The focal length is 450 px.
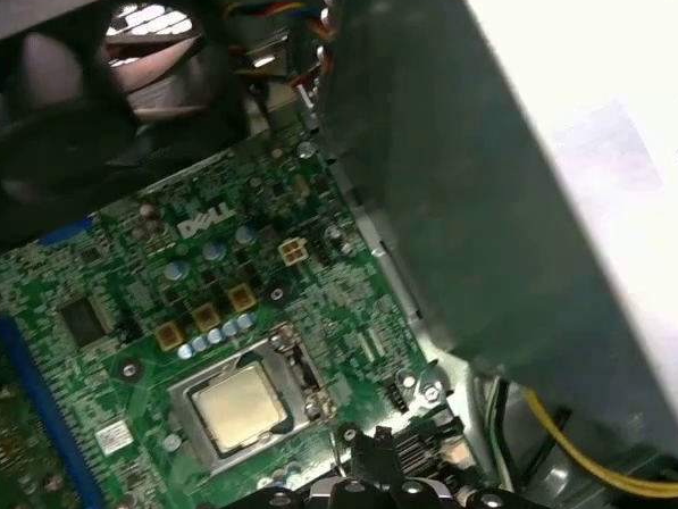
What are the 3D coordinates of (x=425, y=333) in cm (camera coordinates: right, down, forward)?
(4.4, 4.0, 22.7)

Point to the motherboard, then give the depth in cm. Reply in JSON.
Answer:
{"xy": [144, 325], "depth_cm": 20.6}

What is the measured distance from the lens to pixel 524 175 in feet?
0.29

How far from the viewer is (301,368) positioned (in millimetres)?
210

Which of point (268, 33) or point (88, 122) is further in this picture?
point (268, 33)

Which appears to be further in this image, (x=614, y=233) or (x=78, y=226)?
(x=78, y=226)

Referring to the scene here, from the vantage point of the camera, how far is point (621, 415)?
9.7 centimetres

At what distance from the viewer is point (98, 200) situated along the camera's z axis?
158mm

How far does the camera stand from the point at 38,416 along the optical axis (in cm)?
18.6

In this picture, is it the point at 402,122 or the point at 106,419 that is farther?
the point at 106,419

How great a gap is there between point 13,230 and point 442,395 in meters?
0.19

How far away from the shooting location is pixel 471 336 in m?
0.17

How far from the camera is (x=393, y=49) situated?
11.6 centimetres

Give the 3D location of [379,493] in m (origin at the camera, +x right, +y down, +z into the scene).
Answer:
(0.010, 0.057, 0.104)

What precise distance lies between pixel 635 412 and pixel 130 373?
0.19 metres

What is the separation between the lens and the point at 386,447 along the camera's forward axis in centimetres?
13.6

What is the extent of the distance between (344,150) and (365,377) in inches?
4.27

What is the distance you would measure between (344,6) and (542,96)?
75 millimetres
